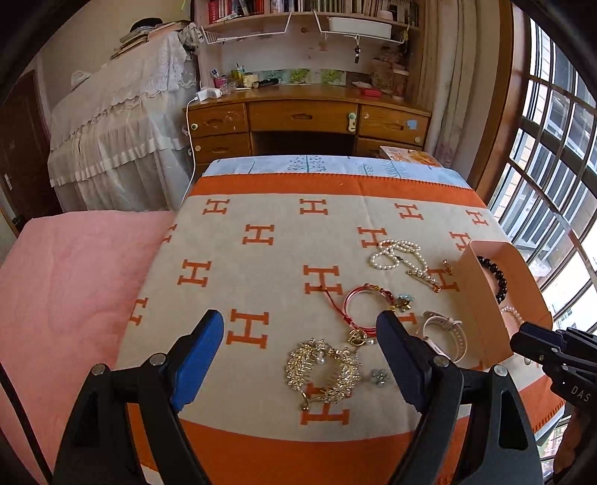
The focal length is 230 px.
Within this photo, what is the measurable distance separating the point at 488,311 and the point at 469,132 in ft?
3.030

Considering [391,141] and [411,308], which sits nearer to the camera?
[411,308]

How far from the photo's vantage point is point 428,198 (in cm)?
40.4

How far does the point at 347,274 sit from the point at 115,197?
1.527 metres

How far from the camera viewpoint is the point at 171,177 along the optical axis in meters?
1.051

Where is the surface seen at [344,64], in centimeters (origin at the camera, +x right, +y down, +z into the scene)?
(28.7, -115.4, 103.2)

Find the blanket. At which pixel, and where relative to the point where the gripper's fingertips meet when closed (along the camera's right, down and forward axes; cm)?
[261,284], offset (-4.4, 0.3, 15.1)

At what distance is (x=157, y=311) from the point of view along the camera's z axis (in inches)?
9.94

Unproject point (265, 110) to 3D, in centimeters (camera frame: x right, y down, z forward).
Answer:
(-14.2, -63.8, 87.5)

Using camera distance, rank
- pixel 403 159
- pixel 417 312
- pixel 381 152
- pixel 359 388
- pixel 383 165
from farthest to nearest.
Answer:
pixel 381 152 > pixel 403 159 > pixel 383 165 > pixel 417 312 > pixel 359 388

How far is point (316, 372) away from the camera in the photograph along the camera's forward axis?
0.208 m

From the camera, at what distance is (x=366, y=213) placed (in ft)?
1.203

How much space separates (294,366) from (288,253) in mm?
152

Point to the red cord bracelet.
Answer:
(364, 308)

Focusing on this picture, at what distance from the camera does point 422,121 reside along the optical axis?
0.798 m

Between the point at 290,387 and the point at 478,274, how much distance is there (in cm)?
26.9

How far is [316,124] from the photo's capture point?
90.4 cm

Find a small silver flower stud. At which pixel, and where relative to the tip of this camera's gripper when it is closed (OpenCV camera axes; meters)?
(379, 377), offset (0.084, 0.092, 0.069)

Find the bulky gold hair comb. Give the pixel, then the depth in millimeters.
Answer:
(324, 369), 210 millimeters

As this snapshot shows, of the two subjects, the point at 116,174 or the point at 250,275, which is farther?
the point at 116,174

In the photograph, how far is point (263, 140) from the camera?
1.032m
